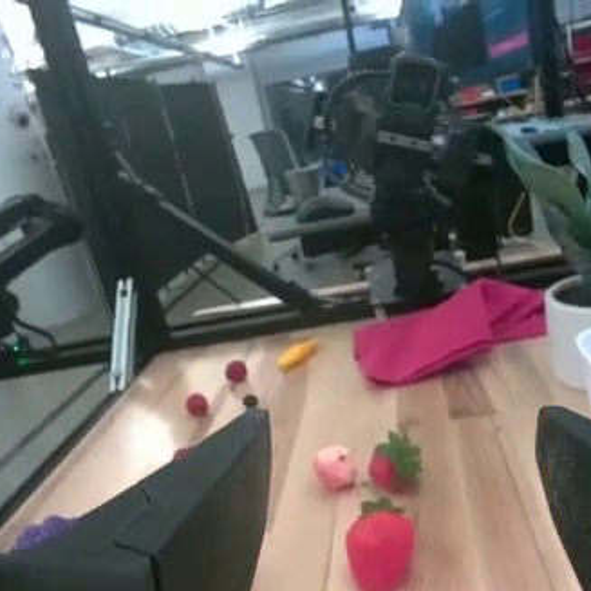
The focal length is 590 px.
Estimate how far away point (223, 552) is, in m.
0.078
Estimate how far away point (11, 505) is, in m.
0.485
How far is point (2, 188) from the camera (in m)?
3.891
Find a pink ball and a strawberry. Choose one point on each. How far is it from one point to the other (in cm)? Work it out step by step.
Pink ball: pixel (333, 458), depth ≈ 41.9 cm
Strawberry: pixel (380, 534), depth ≈ 32.5 cm
Gap across the image ≈ 3.6 cm
Depth gap = 41.9 − 32.5 = 9.4 cm
Straight-line distance = √(gap across the image² + depth gap²) = √(3.6² + 9.4²) = 10.1 cm
